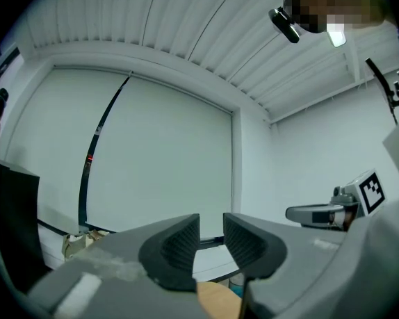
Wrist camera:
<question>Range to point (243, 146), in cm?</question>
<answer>139.8</answer>
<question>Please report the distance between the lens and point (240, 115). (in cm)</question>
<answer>152.9</answer>
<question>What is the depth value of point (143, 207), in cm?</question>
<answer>94.3</answer>
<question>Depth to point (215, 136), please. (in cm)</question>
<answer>143.9</answer>
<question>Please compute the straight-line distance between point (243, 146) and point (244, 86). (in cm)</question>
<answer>106.7</answer>
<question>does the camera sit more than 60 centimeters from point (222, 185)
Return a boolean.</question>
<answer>True</answer>
